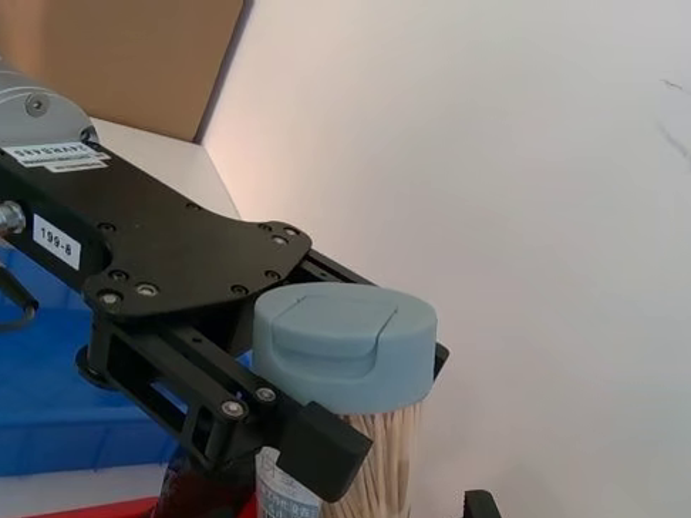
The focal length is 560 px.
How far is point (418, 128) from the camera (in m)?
0.482
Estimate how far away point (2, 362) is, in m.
0.415
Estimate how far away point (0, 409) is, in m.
0.390
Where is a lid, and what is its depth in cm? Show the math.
Pixel: (347, 347)
Endpoints: (255, 342), (434, 355)
Size in pixels = sqrt((434 - 255)^2 + (355 - 342)^2) = 179 px
Actual size ≈ 4.3 cm
Distance = focal length * actual size / size in pixels = 560 * 4.3 / 179 = 13.5 cm
